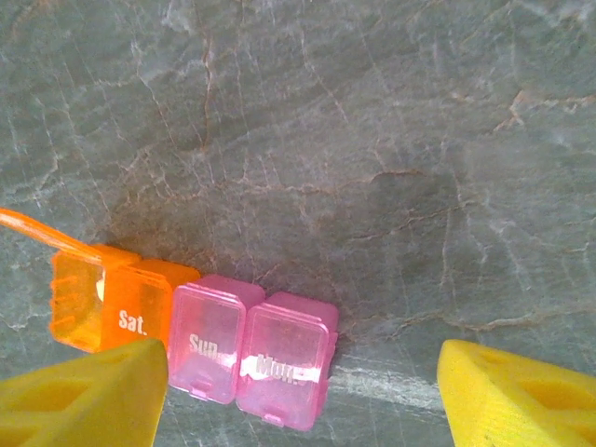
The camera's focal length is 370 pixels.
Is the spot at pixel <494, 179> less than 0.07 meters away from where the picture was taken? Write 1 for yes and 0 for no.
0

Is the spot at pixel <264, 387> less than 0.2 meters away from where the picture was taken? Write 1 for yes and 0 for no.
1

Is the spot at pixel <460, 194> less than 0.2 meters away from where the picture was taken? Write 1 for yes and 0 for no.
1

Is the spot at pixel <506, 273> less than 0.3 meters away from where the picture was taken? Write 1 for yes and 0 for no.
1

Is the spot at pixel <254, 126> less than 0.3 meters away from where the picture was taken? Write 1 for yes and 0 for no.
1

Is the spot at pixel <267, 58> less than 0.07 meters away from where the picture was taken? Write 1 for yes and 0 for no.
0

